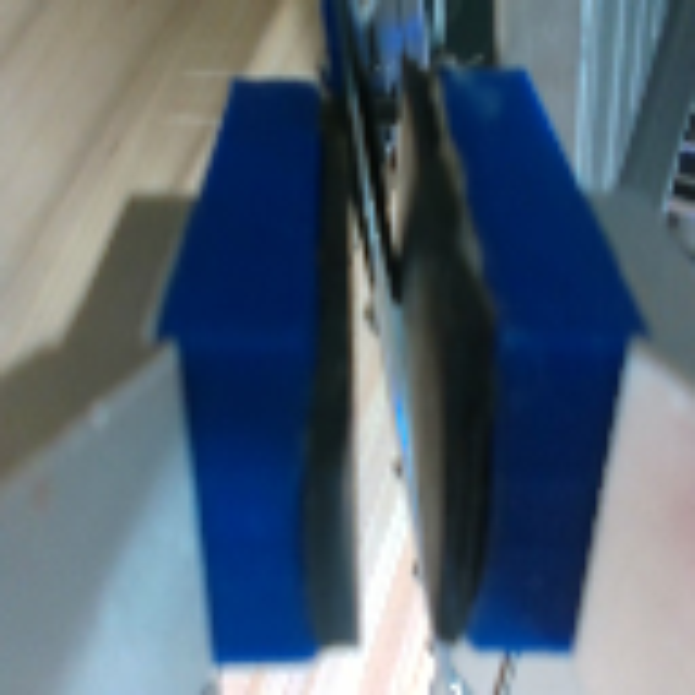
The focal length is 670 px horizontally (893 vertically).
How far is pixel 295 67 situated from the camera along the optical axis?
22.3 cm

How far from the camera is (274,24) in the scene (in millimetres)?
212

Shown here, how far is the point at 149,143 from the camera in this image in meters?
0.184

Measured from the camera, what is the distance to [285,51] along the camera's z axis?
217mm

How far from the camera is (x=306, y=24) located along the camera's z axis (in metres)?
0.224

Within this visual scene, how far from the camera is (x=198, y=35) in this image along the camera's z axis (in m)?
0.190
